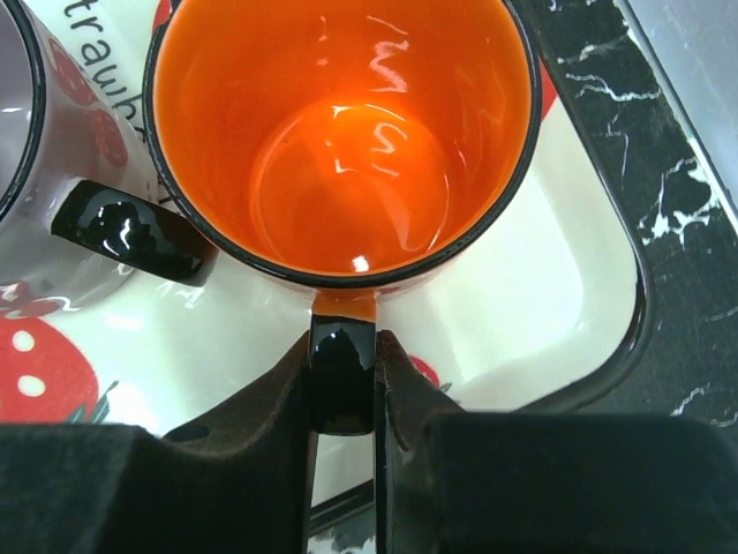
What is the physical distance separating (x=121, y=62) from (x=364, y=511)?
0.646 ft

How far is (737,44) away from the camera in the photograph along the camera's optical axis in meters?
0.197

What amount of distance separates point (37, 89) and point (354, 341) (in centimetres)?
8.9

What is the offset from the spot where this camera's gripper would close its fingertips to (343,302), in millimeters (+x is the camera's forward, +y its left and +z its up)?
(-23, 0, 13)

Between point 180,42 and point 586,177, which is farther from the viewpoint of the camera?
point 586,177

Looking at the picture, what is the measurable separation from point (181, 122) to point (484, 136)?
0.078 meters

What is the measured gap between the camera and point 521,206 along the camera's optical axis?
0.197m

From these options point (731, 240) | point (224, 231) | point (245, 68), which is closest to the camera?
point (224, 231)

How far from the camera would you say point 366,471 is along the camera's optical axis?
18.1 cm

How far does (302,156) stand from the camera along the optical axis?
0.167 meters

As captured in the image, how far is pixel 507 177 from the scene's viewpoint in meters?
0.111

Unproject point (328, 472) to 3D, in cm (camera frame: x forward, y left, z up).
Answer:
(18.0, 1.5, -7.1)

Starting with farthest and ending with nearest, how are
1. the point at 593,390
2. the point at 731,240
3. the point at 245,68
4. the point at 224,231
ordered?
the point at 731,240
the point at 593,390
the point at 245,68
the point at 224,231

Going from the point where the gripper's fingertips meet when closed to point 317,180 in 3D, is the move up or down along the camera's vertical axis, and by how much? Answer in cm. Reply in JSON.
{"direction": "up", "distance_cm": 5.1}

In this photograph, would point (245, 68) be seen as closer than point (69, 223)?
No

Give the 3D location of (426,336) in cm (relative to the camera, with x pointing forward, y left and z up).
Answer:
(19.1, -2.2, -2.3)

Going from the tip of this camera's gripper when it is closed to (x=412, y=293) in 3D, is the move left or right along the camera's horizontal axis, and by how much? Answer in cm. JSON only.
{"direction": "right", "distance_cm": 2.4}

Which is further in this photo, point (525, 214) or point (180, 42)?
point (525, 214)

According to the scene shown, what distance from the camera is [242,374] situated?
0.186m

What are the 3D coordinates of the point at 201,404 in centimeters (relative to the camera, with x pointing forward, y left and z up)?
(18.4, 6.2, -4.7)

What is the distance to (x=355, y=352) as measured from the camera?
12.3 centimetres

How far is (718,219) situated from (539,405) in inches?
4.51

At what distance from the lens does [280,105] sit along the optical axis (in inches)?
6.17

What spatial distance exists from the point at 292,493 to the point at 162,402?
0.123 metres

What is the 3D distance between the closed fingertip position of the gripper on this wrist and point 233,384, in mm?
60

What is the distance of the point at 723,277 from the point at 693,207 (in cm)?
3.2

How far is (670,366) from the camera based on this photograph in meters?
0.201
